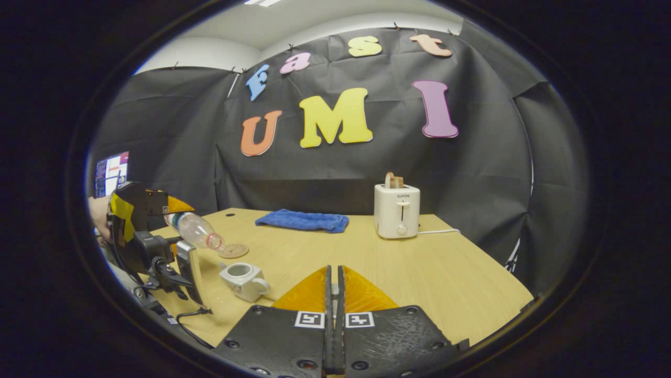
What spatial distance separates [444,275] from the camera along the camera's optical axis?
23.5 cm

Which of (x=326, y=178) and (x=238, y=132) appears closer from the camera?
(x=326, y=178)

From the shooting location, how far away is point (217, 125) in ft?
3.090

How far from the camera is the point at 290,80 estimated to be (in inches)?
30.63

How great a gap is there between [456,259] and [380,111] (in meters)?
0.651

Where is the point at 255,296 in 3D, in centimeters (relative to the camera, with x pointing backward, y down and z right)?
(-18.7, 17.9, -12.5)

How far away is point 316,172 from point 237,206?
2.072 ft

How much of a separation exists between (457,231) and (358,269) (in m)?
0.370

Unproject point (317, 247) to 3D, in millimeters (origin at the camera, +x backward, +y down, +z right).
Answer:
(-426, 166, -53)

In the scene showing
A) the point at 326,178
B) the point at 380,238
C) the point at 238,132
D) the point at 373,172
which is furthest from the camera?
the point at 238,132

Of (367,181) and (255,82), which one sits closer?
(367,181)

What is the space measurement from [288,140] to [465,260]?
2.927ft

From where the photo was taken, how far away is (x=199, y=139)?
83.3cm

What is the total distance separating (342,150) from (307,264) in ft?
1.752

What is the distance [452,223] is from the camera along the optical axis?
0.555 meters

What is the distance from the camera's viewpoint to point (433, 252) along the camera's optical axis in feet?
1.098

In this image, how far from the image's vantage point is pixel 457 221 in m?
0.543

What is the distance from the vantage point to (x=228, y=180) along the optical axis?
954 millimetres

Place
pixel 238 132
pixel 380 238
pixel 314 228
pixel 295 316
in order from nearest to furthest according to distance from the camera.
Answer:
1. pixel 295 316
2. pixel 380 238
3. pixel 314 228
4. pixel 238 132

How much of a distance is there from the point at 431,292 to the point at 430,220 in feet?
1.416

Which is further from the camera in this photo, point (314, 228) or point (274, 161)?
point (274, 161)

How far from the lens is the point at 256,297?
187 mm

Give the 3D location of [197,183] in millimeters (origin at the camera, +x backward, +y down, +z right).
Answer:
(-843, -75, -958)
